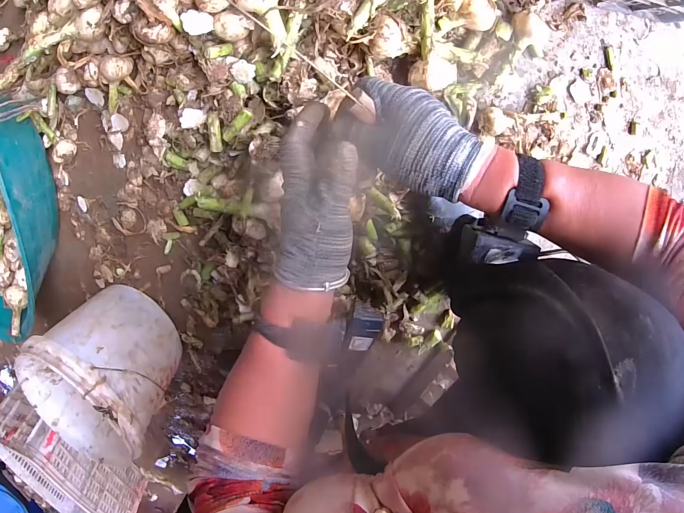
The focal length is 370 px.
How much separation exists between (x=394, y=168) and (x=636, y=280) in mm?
218

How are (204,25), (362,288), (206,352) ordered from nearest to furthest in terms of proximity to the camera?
(204,25), (362,288), (206,352)

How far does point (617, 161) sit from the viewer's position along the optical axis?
47.9 centimetres

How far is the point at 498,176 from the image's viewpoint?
0.251 meters

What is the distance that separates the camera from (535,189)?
0.241m

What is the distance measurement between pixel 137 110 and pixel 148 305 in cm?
33.9

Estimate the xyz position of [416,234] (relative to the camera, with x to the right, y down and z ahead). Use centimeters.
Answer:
(10.9, -3.2, 52.7)

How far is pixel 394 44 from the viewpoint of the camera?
0.374 meters

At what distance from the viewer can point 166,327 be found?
61.2 centimetres

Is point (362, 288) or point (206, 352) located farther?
point (206, 352)

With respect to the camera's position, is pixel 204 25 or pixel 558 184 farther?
pixel 204 25

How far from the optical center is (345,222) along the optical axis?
0.278m

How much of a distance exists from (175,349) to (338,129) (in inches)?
20.89

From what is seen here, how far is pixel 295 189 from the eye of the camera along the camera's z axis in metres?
0.285

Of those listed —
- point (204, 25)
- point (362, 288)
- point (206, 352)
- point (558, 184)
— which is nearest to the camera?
point (558, 184)

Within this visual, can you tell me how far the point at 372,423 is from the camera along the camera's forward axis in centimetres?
71.7

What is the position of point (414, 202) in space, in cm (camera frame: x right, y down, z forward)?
(10.1, -7.5, 50.0)

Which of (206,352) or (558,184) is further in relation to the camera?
(206,352)

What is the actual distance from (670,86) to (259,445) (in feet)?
2.683

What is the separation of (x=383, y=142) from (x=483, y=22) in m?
0.268

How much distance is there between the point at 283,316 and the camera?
28.9cm

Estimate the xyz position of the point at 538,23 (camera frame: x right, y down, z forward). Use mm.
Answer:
(256, -305, 357)

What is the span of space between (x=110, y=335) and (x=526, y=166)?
59.7 centimetres
